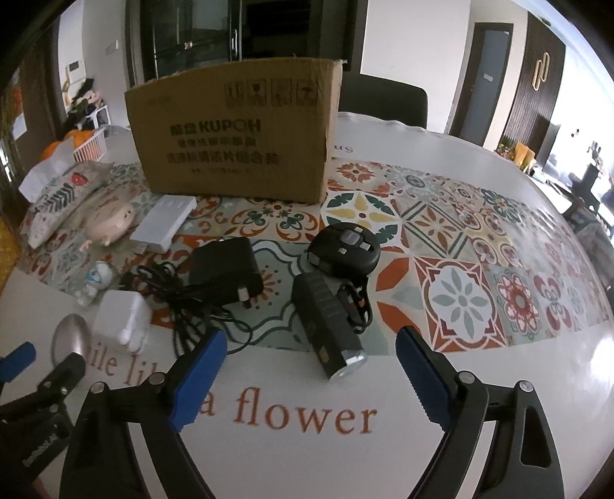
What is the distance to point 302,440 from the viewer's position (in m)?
0.12

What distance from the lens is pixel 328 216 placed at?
0.24 metres

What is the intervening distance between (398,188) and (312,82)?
0.19m

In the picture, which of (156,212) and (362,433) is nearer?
(362,433)

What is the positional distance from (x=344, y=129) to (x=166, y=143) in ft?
1.18

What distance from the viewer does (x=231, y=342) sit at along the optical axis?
15.4 centimetres

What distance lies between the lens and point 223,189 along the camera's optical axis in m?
0.24

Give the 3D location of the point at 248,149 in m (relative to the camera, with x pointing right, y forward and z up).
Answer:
(-0.060, 0.203, 0.110)

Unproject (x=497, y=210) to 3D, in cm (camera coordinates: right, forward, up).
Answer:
(30.7, 29.3, 8.8)

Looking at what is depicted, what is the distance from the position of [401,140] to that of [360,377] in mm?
467

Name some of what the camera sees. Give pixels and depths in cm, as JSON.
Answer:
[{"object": "black flashlight", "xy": [325, 327], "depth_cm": 13.8}, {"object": "patterned mat", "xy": [452, 238], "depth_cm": 23.5}, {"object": "black power adapter", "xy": [225, 267], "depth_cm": 16.1}, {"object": "brown cardboard box", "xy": [233, 133], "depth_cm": 19.0}]

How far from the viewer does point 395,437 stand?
4.56 inches

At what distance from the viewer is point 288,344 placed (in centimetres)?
15.6

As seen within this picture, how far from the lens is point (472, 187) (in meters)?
0.33

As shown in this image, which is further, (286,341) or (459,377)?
(286,341)

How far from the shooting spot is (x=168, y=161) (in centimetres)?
21.8

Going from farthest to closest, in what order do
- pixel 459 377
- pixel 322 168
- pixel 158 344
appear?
1. pixel 322 168
2. pixel 158 344
3. pixel 459 377

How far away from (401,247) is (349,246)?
7.3 cm
